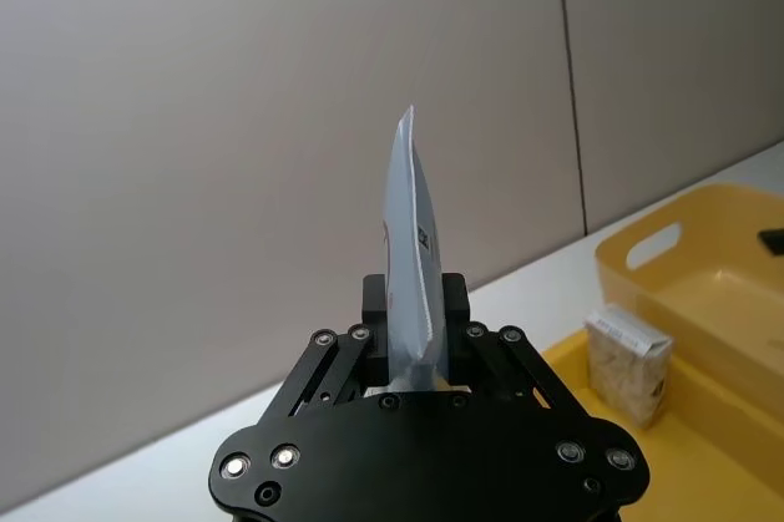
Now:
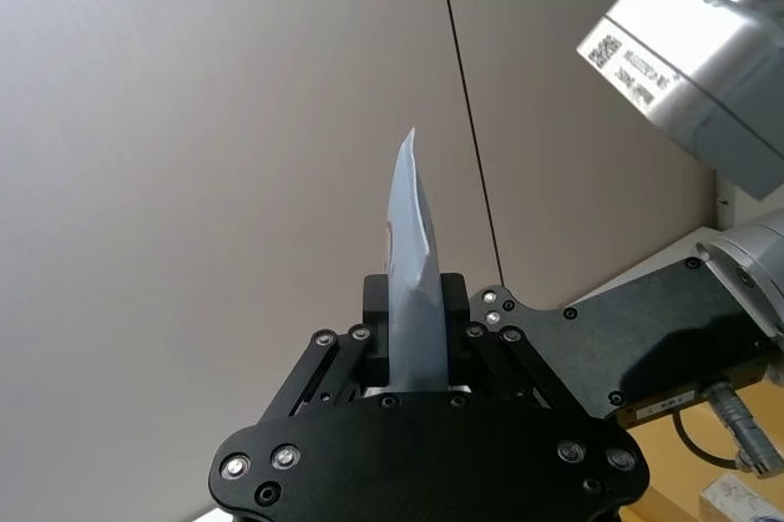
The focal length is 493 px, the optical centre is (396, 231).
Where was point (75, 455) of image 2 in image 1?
[177, 311]
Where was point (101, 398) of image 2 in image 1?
[198, 260]
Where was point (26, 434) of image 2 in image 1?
[137, 287]
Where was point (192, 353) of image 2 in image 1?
[278, 223]
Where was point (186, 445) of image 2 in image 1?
[272, 312]
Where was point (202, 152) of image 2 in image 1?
[289, 18]
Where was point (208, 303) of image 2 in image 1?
[294, 175]
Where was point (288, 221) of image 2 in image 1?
[370, 96]
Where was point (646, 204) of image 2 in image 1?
[737, 102]
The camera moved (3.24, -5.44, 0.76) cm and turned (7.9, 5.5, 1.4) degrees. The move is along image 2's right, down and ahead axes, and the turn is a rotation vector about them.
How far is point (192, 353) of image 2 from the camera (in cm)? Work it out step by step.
Match in image 1: (278, 223)
Lens distortion: small
Without the rotation = (278, 223) rotated by (-7.9, -5.5, -1.4) degrees = (226, 296)
Shift in y = 296 - 353 = -57 px
Pixels from centre = 296 - 231 = 65 px
Depth = (focal length · move down - pixels from centre · move ahead) / shift = (493 · (-5.44) - 65 · 0.76) / (-57) = (-2681.92 - 49.4) / (-57) = -2731.32 / (-57) = 47.9 cm
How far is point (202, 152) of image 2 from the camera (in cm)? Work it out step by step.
Match in image 1: (289, 18)
Lens distortion: small
Without the rotation = (289, 18) rotated by (-7.9, -5.5, -1.4) degrees = (240, 93)
Shift in y = 93 - 152 = -59 px
Pixels from centre = 93 - 231 = -138 px
Depth = (focal length · move down - pixels from centre · move ahead) / shift = (493 · (-5.44) - (-138) · 0.76) / (-59) = (-2681.92 - (-104.88)) / (-59) = -2577.04 / (-59) = 43.7 cm
